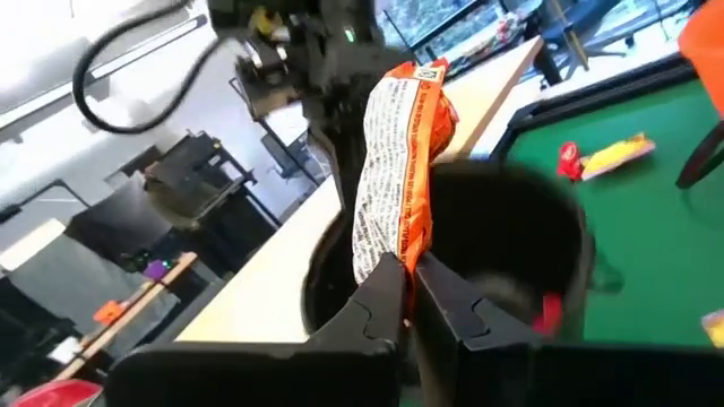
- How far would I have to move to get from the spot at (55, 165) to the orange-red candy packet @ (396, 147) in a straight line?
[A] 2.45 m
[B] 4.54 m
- B
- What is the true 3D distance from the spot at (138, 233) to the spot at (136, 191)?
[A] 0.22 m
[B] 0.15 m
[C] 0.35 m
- C
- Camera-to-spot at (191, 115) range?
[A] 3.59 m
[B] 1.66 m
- A
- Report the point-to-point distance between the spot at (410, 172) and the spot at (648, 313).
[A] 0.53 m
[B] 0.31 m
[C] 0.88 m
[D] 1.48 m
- B
